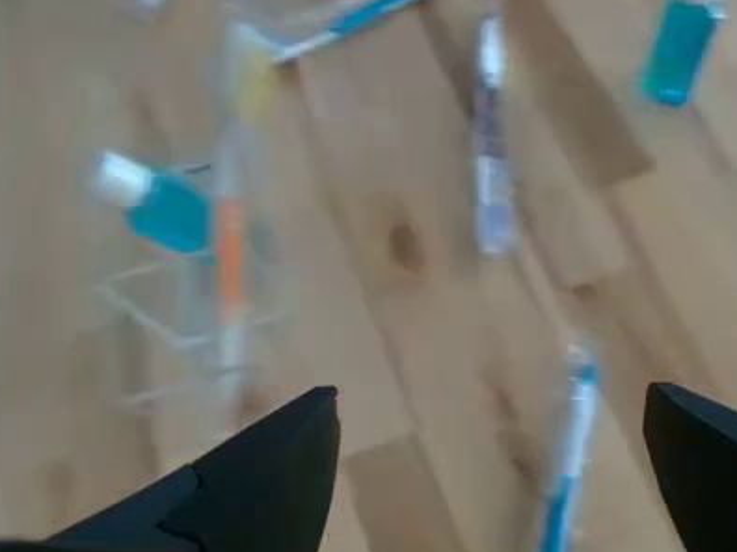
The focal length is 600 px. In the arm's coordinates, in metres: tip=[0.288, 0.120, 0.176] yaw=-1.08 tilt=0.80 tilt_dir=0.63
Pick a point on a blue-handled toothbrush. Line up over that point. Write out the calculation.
Blue-handled toothbrush: at (561, 480)
Where the gripper would land: (525, 511)
Gap right in the picture ≈ 0.016 m
Gap up in the picture ≈ 0.014 m
Picture right, in the arm's axes = (cos(yaw), sin(yaw)) = (cos(-1.08), sin(-1.08)) = (0.471, -0.882)
Picture up, in the arm's axes = (-sin(yaw), cos(yaw)) = (0.882, 0.471)
Move = gap right × picture right + gap up × picture up = 0.016 × (0.471, -0.882) + 0.014 × (0.882, 0.471) = (0.020, -0.008) m
New position = tip + move = (0.288, 0.120) + (0.020, -0.008) = (0.308, 0.112) m
Length of the move = √(0.020² + (-0.008)²) = 0.022 m
Lined up to begin with (within 0.02 m)? 0.022 ≥ 0.02, so no
